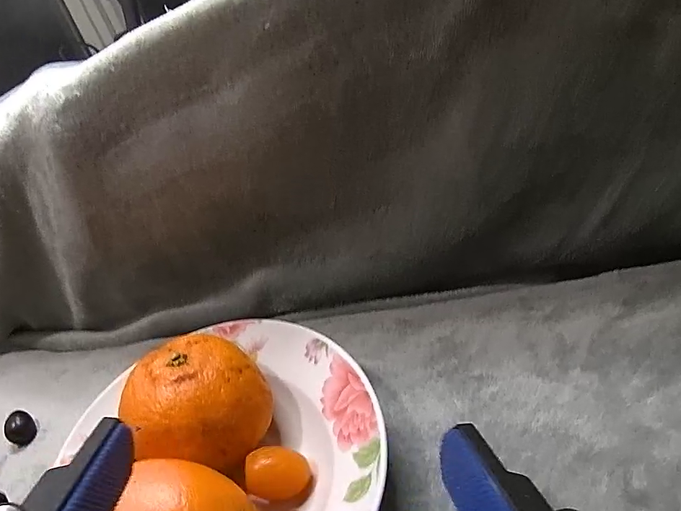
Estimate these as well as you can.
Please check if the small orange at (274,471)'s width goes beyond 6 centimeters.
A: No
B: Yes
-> A: No
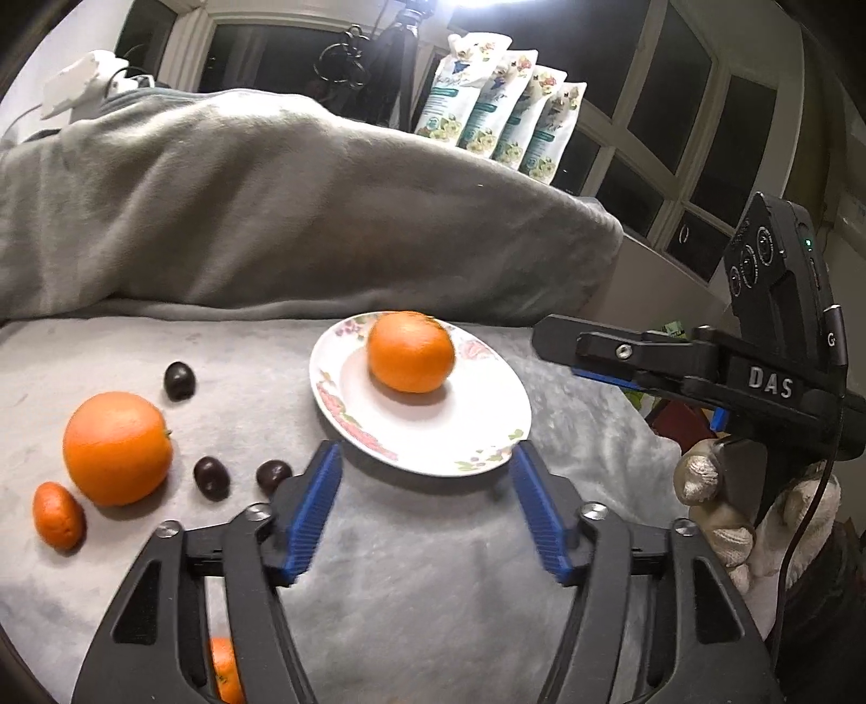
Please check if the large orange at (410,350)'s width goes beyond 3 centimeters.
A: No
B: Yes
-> B: Yes
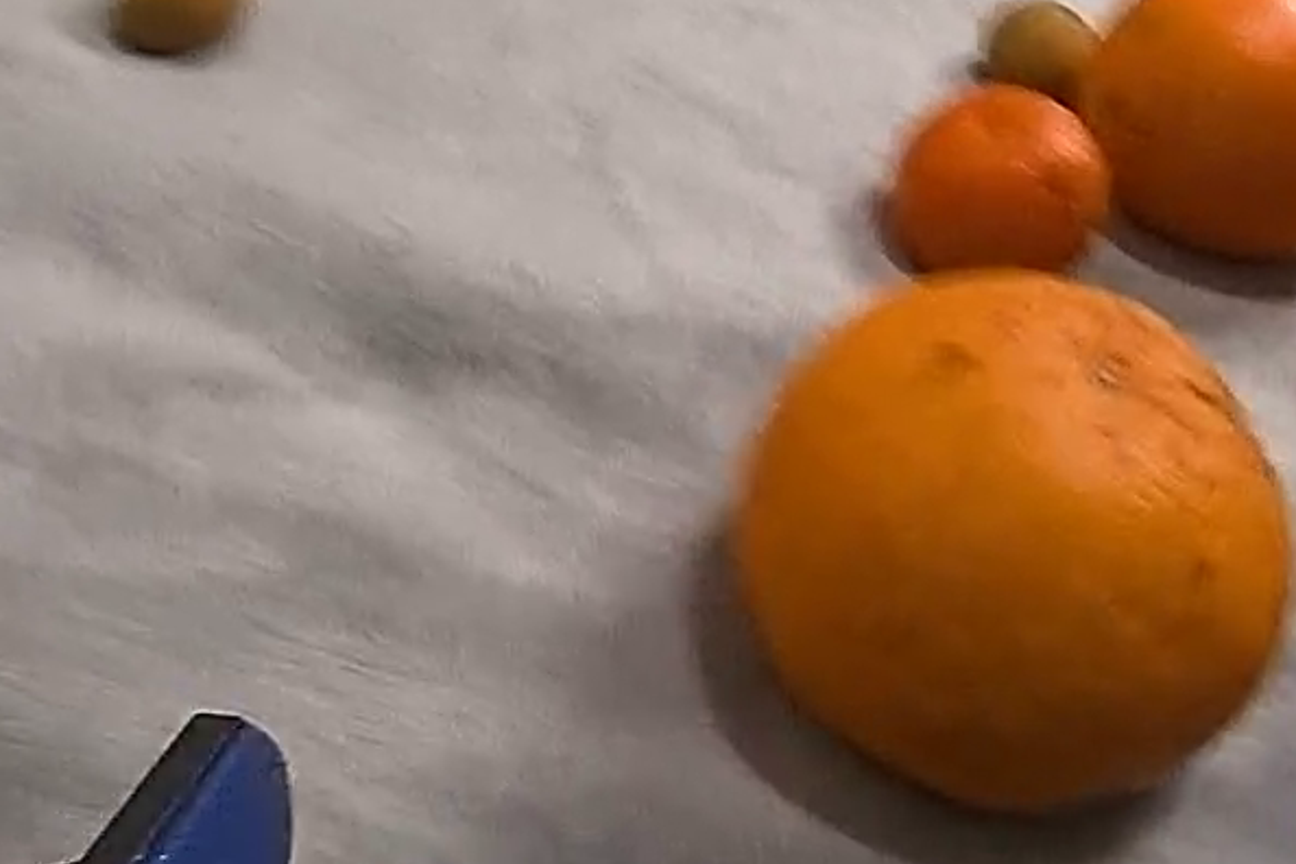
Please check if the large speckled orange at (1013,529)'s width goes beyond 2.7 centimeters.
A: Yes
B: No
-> A: Yes
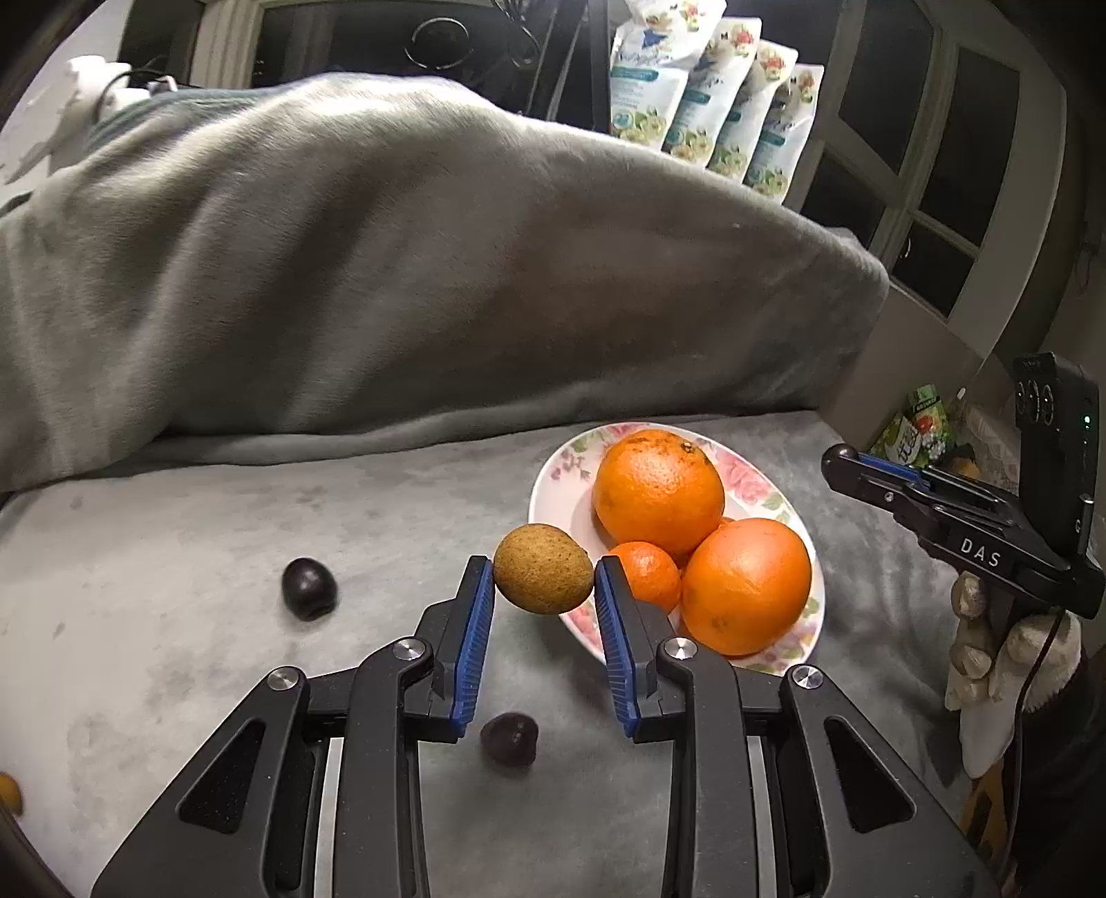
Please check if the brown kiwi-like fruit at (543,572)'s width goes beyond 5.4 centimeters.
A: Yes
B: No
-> B: No
